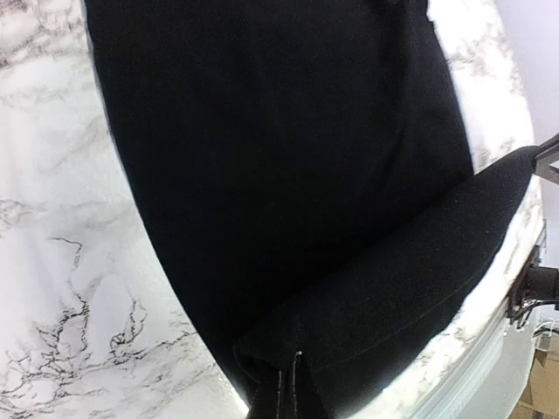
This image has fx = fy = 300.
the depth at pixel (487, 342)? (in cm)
32.4 cm
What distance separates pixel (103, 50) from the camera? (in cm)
10.7 cm
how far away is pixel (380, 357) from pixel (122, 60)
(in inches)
9.5 in
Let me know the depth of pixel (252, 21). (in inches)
5.7 in
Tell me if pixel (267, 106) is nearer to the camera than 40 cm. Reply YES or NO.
YES
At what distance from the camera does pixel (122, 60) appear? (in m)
0.112 m
